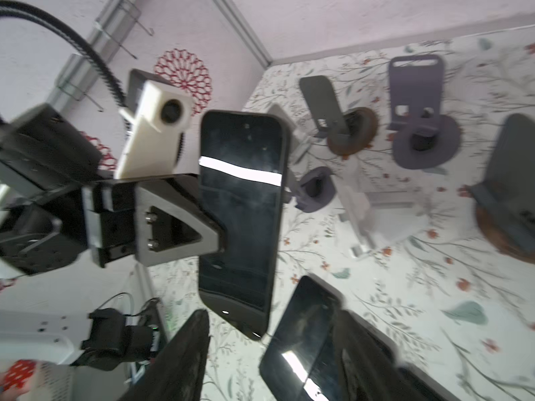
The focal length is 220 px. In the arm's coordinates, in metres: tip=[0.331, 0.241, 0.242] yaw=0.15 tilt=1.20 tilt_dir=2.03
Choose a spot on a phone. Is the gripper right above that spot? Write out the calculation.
Phone: pixel (243, 139)
Going straight down, the gripper lands at: (399, 348)
Error right in the picture ≈ -0.005 m
Error up in the picture ≈ 0.093 m
Picture right, in the arm's axes = (cos(yaw), sin(yaw)) = (cos(0.15), sin(0.15)) = (0.989, 0.149)
Picture up, in the arm's axes = (-sin(yaw), cos(yaw)) = (-0.149, 0.989)
Move = error right × picture right + error up × picture up = -0.005 × (0.989, 0.149) + 0.093 × (-0.149, 0.989) = (-0.019, 0.091) m
New position = tip + move = (0.331, 0.241) + (-0.019, 0.091) = (0.312, 0.332) m
Length of the move = √((-0.019)² + 0.091²) = 0.093 m
Lined up (within 0.02 m)? 0.093 ≥ 0.02, so no
